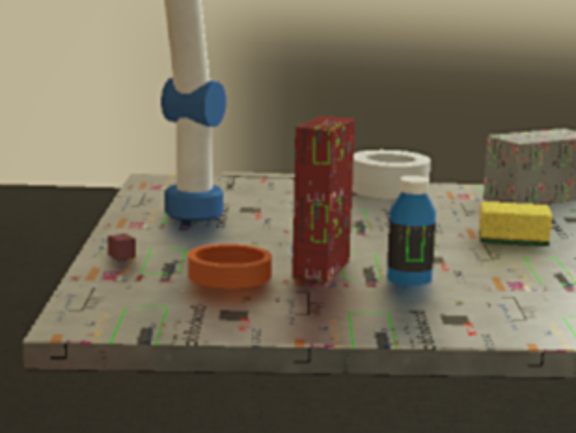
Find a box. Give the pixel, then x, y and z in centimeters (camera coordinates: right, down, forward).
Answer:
[539,167], at (35.7, -7.1, 169.0)

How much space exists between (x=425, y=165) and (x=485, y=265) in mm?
367

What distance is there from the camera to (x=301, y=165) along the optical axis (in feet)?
4.237

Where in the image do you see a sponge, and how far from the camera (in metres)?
(515, 224), 1.482 metres

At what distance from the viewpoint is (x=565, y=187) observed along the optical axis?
172.9 cm

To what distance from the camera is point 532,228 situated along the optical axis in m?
1.481

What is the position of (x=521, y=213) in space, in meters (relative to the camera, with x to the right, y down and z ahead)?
(0.290, -0.005, 1.480)

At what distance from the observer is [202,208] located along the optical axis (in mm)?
1556

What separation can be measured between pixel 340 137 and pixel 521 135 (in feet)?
1.667

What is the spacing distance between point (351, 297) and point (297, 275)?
0.084 meters

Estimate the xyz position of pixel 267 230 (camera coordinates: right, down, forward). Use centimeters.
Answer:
(-2.5, 1.8, 152.5)

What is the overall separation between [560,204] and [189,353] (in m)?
0.784

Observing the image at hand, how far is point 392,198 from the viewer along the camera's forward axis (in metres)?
1.718

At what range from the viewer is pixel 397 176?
171.1 centimetres

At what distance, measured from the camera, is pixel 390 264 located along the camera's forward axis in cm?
131.7

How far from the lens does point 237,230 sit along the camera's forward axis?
4.990 ft
